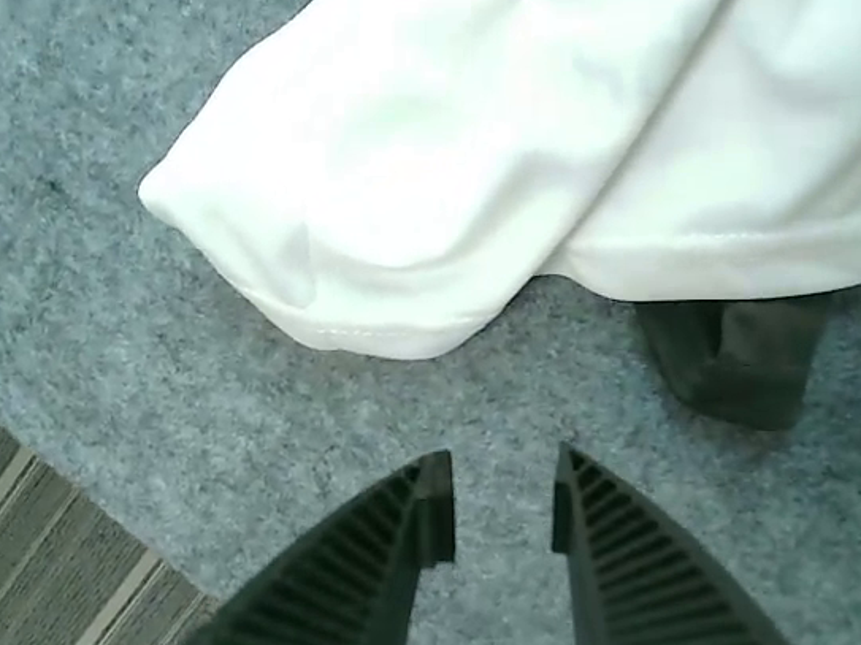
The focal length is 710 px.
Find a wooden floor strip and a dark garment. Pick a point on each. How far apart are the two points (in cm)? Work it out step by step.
Wooden floor strip: at (62, 606), depth: about 99.7 cm
Dark garment: at (736, 360), depth: about 18.6 cm
Difference in the image plane: about 75.0 cm
Depth difference = 99.7 - 18.6 = 81.1 cm
Distance = sqrt(difference in the image plane^2 + depth difference^2) = sqrt(75.0^2 + 81.1^2) = 110.5 cm
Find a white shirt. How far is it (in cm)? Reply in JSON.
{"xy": [512, 145], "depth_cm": 16.1}
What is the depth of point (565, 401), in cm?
20.6
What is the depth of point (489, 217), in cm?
17.0
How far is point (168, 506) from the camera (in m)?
0.23
